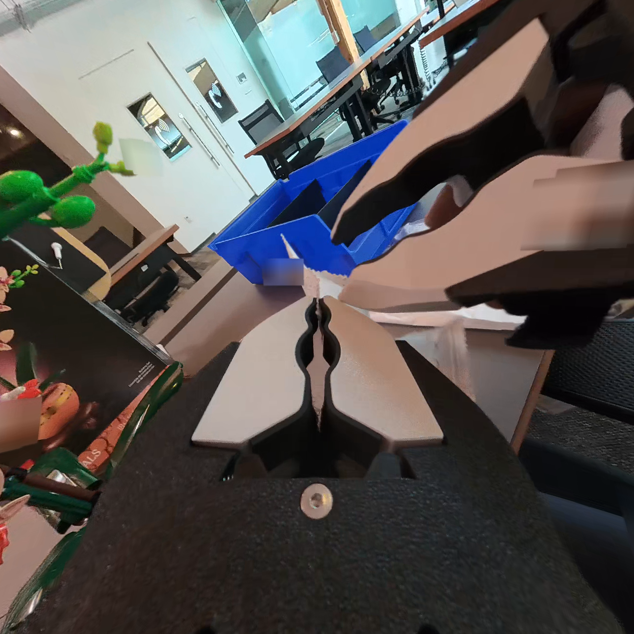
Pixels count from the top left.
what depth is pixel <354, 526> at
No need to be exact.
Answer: 0.05 m
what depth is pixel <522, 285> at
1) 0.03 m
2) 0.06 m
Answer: 2)
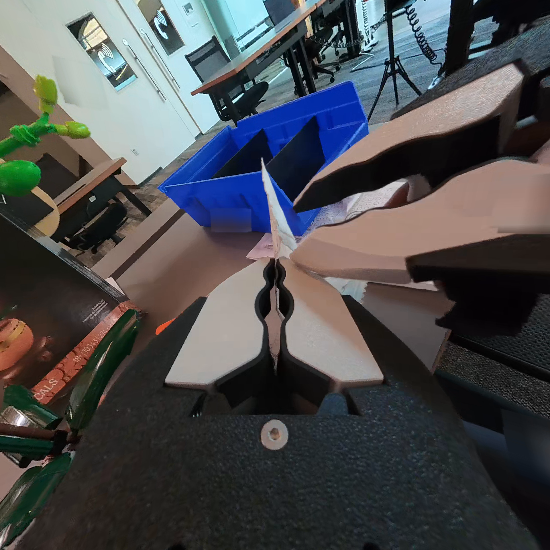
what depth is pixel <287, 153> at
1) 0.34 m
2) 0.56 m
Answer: 1)
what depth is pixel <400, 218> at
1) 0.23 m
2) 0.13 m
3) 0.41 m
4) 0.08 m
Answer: 4)
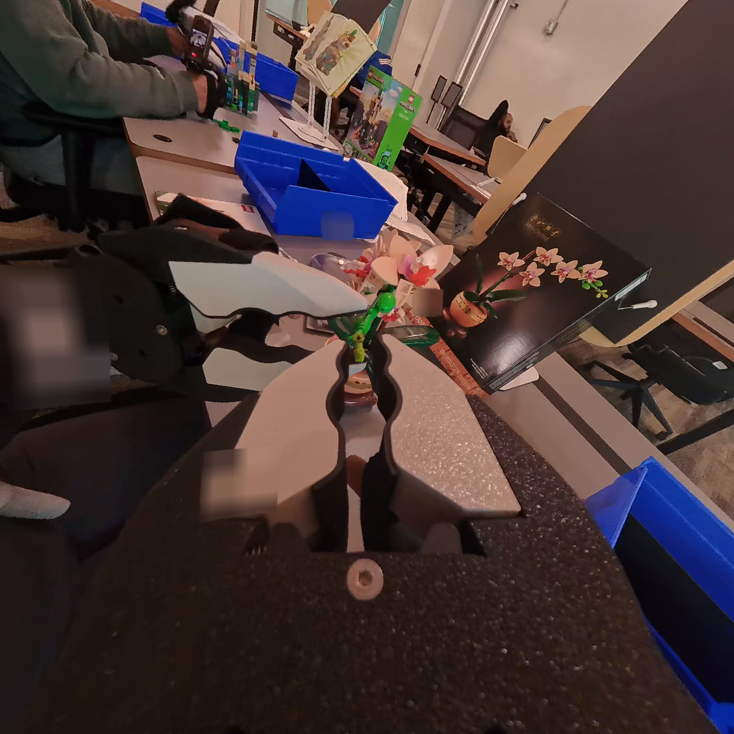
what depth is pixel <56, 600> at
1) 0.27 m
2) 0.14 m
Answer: 1)
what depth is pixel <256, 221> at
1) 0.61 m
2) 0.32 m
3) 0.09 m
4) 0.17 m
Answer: 1)
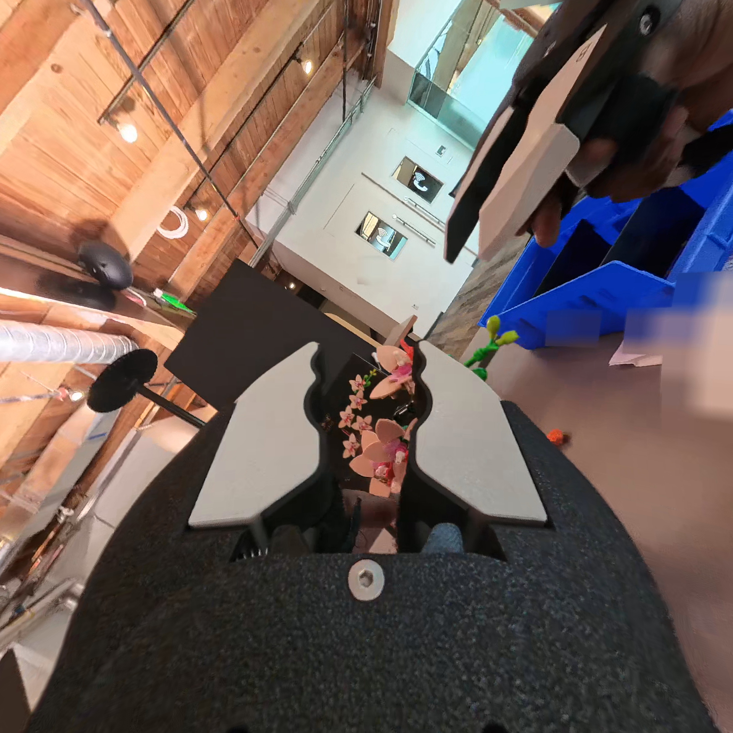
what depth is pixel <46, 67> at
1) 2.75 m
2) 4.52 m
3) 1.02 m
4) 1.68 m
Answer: 4)
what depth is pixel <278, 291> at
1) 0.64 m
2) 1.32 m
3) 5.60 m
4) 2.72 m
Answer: 1)
